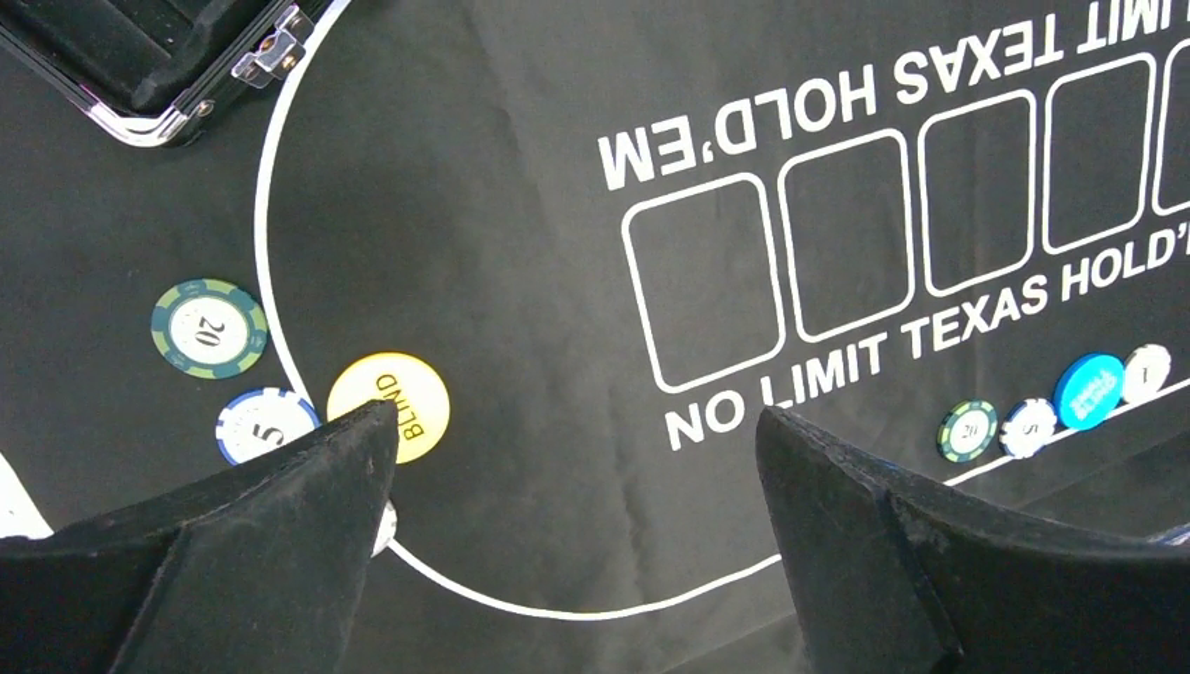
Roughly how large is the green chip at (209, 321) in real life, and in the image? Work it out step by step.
Actual size: about 3.9 cm
Edge pixels: (209, 280), (209, 378)
Apparent size = 378 - 280 = 98 px
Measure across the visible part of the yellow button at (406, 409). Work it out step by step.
Actual size: about 5.0 cm
Edge pixels: (344, 371), (444, 433)
Apparent size = sqrt((444 - 344)^2 + (433 - 371)^2) = 118 px
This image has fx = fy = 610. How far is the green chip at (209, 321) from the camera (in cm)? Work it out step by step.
Distance = focal length * actual size / apparent size = 610 * 3.9 / 98 = 24.3 cm
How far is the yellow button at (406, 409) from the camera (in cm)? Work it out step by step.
Distance = focal length * actual size / apparent size = 610 * 5.0 / 118 = 25.8 cm
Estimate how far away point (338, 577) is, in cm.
11.4
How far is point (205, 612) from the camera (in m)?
0.07
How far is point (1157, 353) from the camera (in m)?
0.38
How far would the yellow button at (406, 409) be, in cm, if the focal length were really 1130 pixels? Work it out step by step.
Distance = focal length * actual size / apparent size = 1130 * 5.0 / 118 = 47.9 cm
